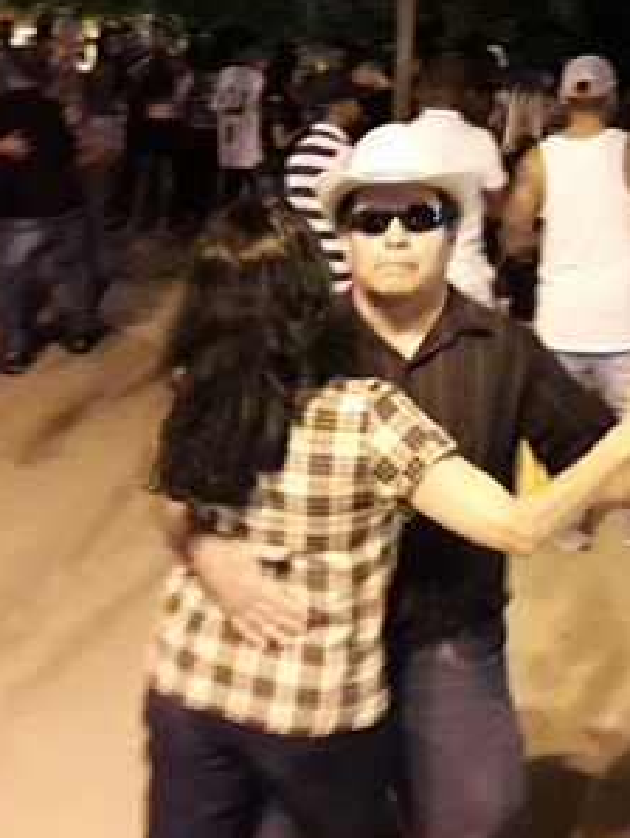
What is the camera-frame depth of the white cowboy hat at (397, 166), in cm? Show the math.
Opposite edges: (317, 181), (479, 180)
Real span across the view: about 24.7 cm
Span in the image = sqrt((479 - 317)^2 + (181 - 180)^2) = 162 px
Focal length: about 1460 px
Distance = focal length * real span / span in the image = 1460 * 24.7 / 162 = 222.6 cm
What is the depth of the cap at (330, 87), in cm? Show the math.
Opposite edges: (307, 102), (358, 87)
Real span across the view: about 20.9 cm
Span in the image = sqrt((358 - 307)^2 + (102 - 87)^2) = 53 px
Distance = focal length * real span / span in the image = 1460 * 20.9 / 53 = 575.7 cm
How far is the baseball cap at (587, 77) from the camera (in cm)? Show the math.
Opposite edges: (560, 79), (617, 79)
Real span across the view: about 19.7 cm
Span in the image = 617 - 560 = 57 px
Distance = focal length * real span / span in the image = 1460 * 19.7 / 57 = 504.6 cm
